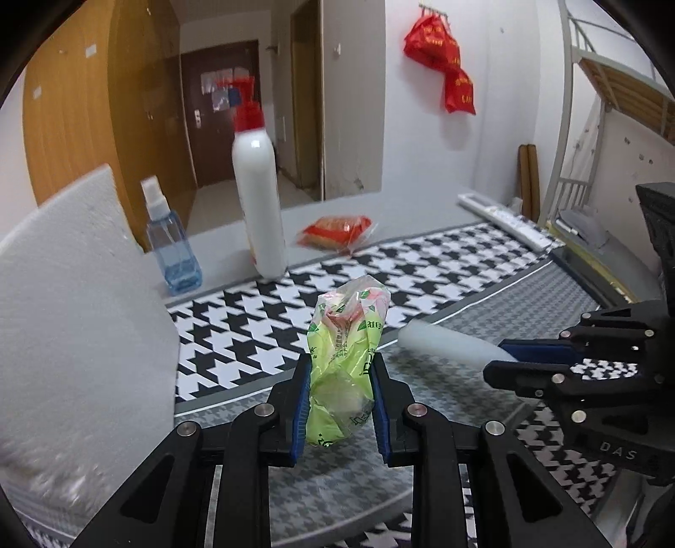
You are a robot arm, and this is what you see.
To bring the strip to the middle of the view, should the viewport pan right or left? -> right
From the camera's view, is the claim 'the red snack packet seen at [336, 230] is not left of the strip' mistaken? -> yes
If you subtract the horizontal image position of the red snack packet seen at [336, 230] from that of the blue spray bottle seen at [171, 249], measured from the left edge, is the result positive? -> no
To touch the strip, would the camera have to travel farther than the red snack packet seen at [336, 230] is from it? -> no
When pixel columns are numbered from the left, which object has the smaller column index, the green plastic tissue pack or the blue spray bottle seen at [171, 249]? -> the blue spray bottle
